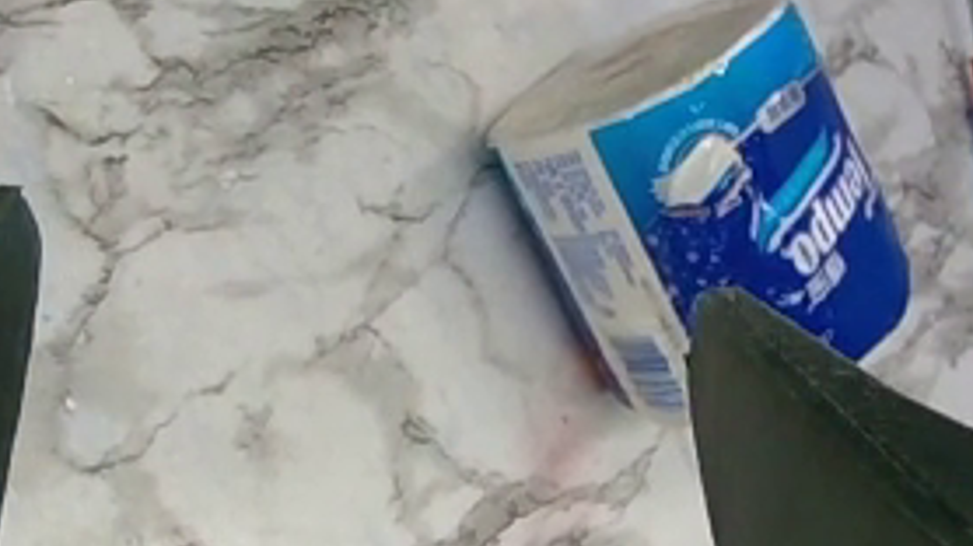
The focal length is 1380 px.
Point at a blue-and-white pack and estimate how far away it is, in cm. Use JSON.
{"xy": [687, 159], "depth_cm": 41.1}
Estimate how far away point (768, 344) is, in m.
0.122
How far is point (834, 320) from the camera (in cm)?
42.4
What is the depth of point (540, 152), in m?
0.438
